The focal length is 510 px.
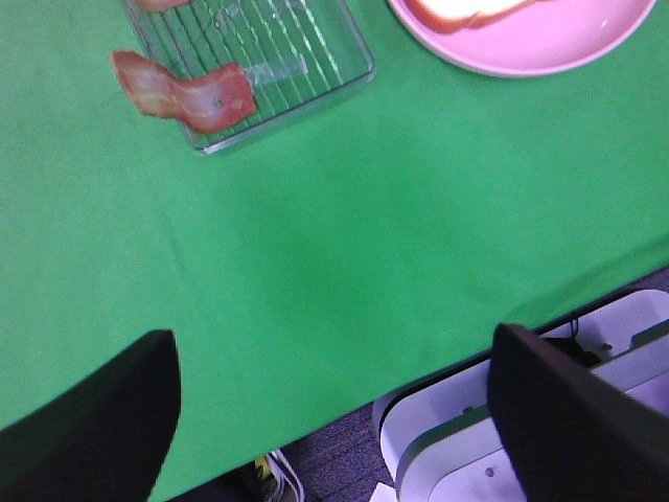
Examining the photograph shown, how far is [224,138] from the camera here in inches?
14.53

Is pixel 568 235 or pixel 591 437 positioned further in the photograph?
pixel 568 235

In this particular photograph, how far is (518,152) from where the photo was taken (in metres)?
0.385

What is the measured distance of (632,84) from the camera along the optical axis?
39.0 centimetres

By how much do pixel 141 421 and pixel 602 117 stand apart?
393 millimetres

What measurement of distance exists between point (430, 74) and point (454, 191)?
9.0cm

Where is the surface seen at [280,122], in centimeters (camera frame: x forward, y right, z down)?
(38.0, -3.8, -7.8)

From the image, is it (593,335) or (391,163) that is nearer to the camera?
(391,163)

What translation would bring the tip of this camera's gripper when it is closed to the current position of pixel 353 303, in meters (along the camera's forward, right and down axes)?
(0.254, 0.016, 0.023)

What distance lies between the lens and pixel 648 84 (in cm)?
39.1

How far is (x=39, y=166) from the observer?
1.237 feet

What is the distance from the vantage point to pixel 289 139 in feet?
1.253

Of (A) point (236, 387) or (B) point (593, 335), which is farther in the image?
(B) point (593, 335)

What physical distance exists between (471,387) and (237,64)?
0.556 m

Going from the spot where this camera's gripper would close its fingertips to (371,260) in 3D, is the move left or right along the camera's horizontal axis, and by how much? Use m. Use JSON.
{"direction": "right", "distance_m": 0.029}

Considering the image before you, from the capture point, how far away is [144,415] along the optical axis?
10.0 centimetres

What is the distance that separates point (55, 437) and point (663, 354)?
608 mm

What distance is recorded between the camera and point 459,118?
38.6cm

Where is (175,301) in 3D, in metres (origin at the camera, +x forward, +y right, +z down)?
(0.373, -0.113, 0.053)

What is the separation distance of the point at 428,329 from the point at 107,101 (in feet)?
0.944

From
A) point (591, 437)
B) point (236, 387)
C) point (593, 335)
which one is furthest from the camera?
point (593, 335)

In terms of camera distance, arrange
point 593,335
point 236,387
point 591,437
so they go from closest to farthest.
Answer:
point 591,437
point 236,387
point 593,335

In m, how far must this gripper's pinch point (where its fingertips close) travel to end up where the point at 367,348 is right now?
0.260

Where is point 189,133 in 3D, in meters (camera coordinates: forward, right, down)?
(0.339, -0.093, -0.062)

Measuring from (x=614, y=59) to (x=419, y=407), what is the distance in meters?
0.509

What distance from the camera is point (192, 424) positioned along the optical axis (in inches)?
14.46

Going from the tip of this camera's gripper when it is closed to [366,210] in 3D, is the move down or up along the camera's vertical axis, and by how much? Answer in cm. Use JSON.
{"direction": "up", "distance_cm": 4.5}
